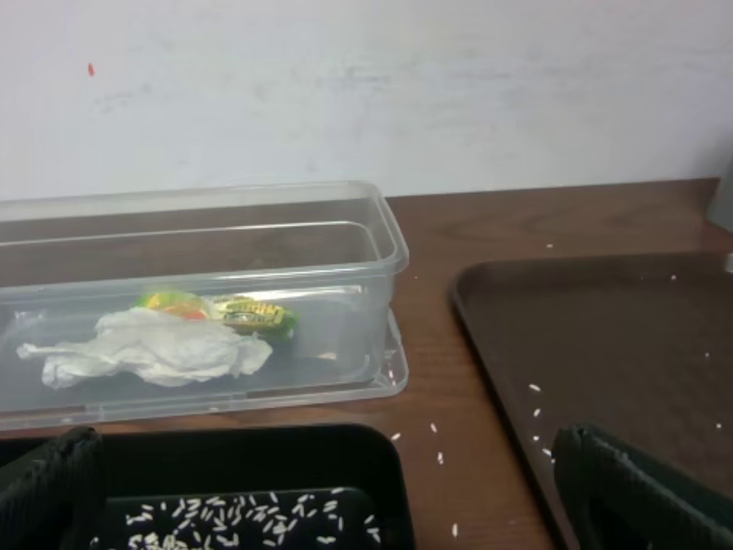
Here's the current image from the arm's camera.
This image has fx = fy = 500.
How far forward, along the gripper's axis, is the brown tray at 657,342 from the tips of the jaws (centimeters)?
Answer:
23.4
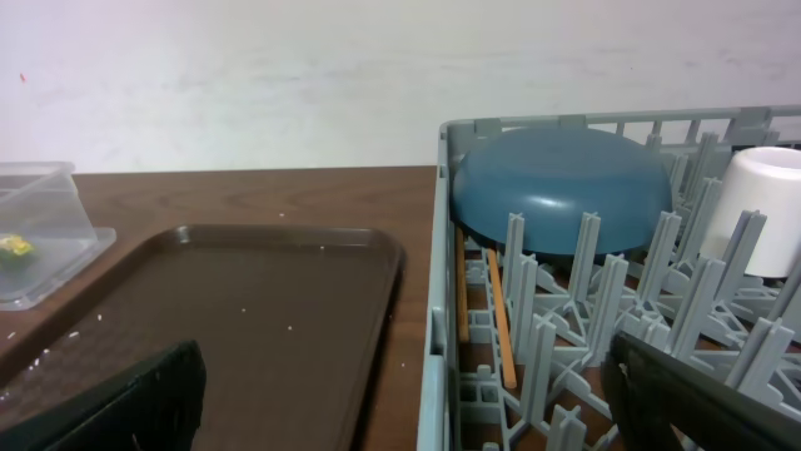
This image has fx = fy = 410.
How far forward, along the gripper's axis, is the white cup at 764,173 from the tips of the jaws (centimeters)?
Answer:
21.3
